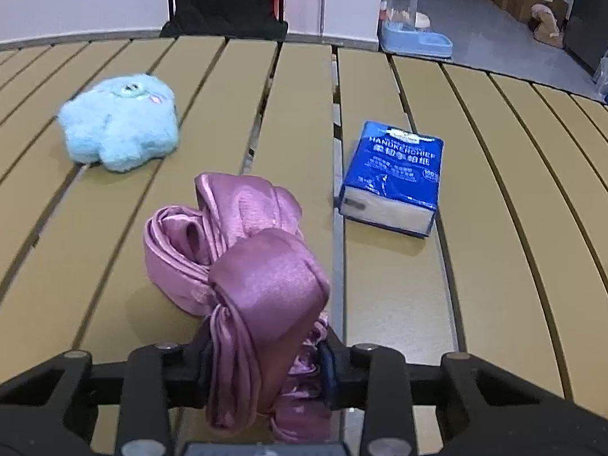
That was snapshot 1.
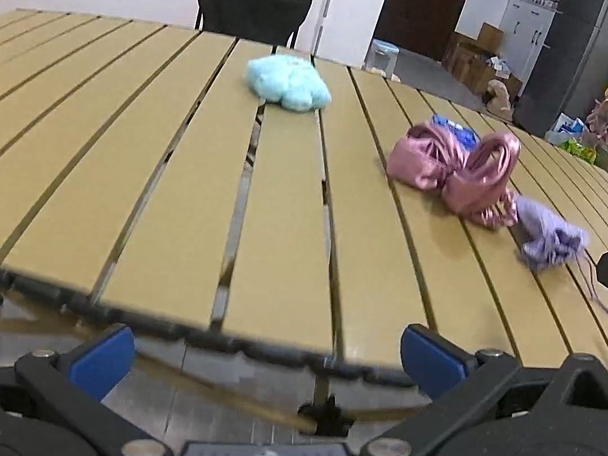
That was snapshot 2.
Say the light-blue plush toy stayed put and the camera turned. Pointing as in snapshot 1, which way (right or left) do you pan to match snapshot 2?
Left

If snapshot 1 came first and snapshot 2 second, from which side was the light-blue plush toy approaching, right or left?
Left

